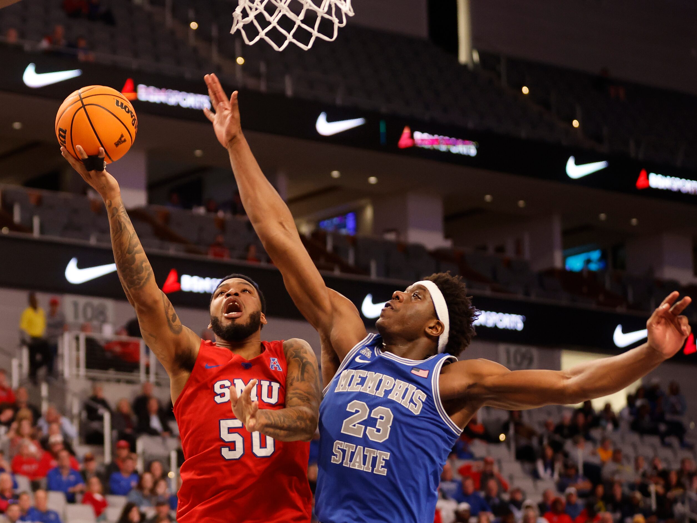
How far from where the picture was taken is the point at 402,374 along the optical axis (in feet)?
14.0

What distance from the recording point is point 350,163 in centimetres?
2189

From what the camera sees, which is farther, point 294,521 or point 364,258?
point 364,258

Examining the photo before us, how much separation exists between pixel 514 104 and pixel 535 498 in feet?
35.4

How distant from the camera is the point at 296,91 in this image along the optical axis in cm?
1989

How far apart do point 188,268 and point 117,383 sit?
3.76 m

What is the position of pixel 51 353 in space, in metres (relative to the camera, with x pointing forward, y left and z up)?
(14.42, 4.05, -1.26)

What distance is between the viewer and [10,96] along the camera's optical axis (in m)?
17.7

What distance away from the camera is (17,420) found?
11.9m

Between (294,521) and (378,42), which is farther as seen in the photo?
(378,42)

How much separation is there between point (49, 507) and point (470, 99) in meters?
14.7

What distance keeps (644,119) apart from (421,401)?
23.4 metres

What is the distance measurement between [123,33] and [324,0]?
14.1 m

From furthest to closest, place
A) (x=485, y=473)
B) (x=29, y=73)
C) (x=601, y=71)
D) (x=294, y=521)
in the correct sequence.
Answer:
(x=601, y=71), (x=29, y=73), (x=485, y=473), (x=294, y=521)

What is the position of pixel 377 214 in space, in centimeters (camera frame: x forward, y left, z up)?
(2394, -65, 107)

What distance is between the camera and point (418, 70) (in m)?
23.1

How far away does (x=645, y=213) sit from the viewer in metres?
25.2

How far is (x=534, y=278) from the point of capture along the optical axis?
22209 millimetres

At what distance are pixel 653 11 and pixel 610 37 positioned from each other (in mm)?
1674

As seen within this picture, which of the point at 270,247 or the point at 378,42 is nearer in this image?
the point at 270,247

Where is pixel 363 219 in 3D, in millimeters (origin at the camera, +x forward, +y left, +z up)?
(24315, -342, 957)

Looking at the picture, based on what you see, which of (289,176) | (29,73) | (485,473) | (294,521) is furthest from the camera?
(289,176)

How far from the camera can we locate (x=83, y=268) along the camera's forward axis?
16.9 meters
